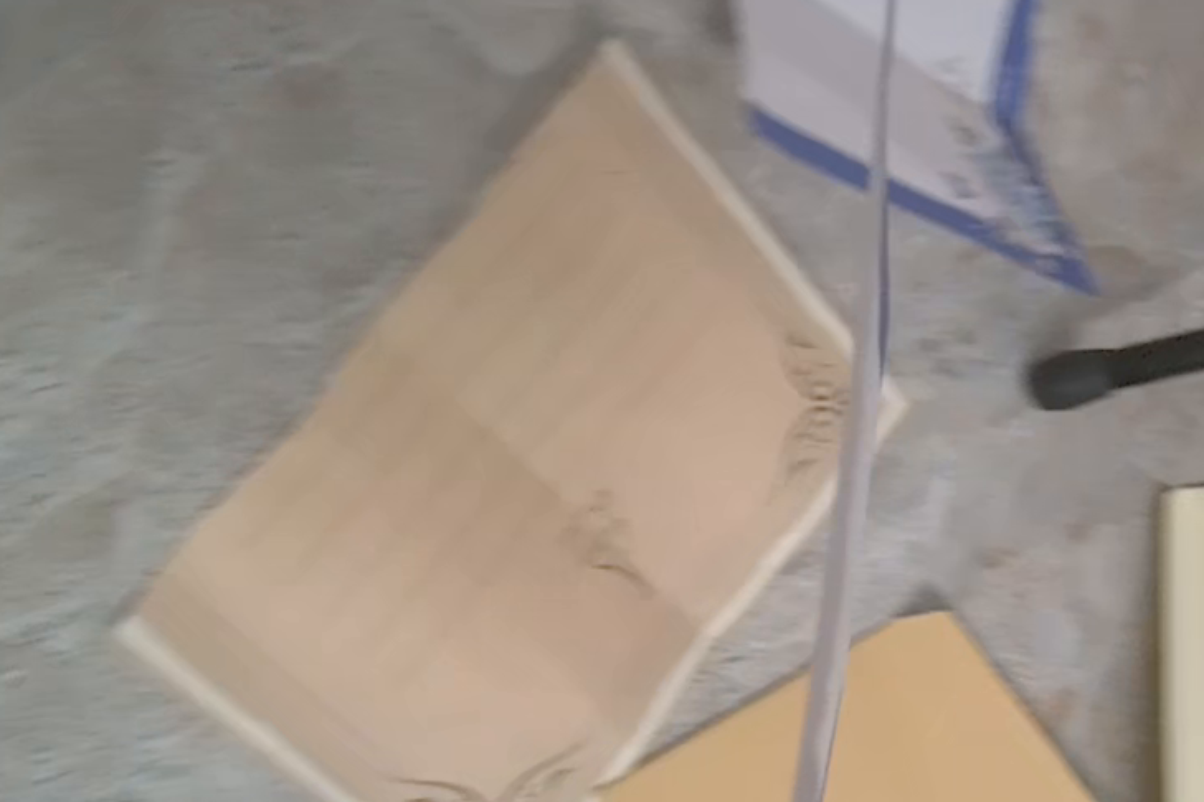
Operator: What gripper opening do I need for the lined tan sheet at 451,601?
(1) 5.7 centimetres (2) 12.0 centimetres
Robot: 2
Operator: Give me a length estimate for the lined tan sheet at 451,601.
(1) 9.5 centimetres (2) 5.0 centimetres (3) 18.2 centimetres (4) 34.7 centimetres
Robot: 3
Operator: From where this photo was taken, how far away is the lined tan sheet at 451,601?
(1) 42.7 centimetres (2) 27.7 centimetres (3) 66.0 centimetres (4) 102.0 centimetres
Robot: 2
